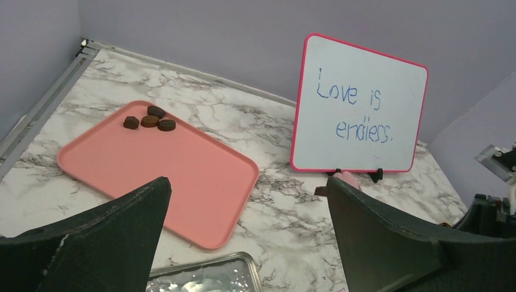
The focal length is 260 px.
Prompt: After a horizontal flip of this frame, like a selfie preview, where would the chocolate at (131,121) appear: right or left?
a) right
b) left
Response: a) right

Prompt: Tapping the chocolate at (131,121) on its left edge sends it which way, away from the centre or toward the centre of the image?
a) toward the centre
b) away from the centre
Response: a) toward the centre

